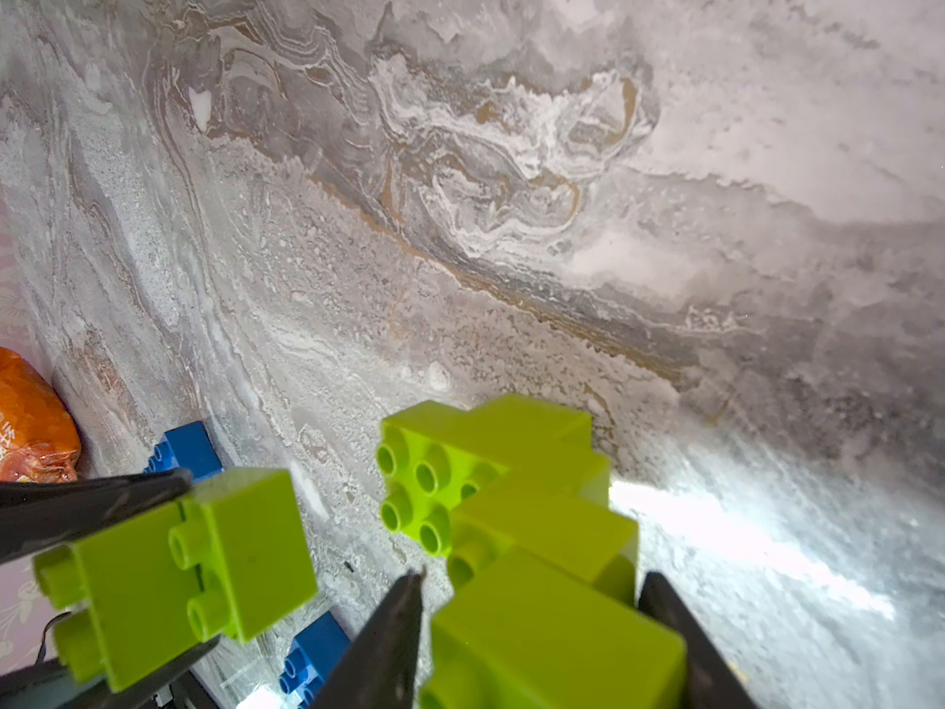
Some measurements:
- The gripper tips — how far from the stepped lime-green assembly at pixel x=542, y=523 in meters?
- Approx. 0.016 m.
